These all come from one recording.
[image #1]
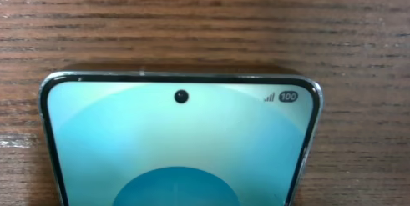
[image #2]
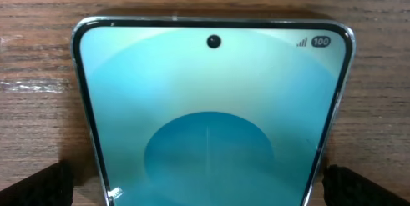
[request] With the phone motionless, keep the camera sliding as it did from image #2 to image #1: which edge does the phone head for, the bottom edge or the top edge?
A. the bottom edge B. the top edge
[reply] A. the bottom edge
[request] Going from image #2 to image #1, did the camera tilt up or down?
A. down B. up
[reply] B. up
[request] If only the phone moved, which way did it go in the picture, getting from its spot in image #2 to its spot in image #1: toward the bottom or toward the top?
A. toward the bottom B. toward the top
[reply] A. toward the bottom
